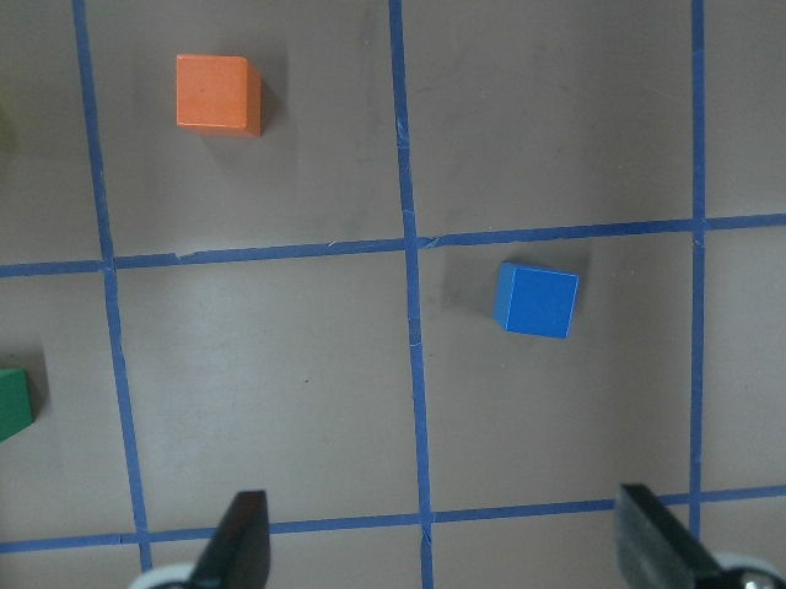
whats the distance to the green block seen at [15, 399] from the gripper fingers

About 43.0 cm.

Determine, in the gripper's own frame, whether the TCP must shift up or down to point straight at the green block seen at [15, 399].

Down.

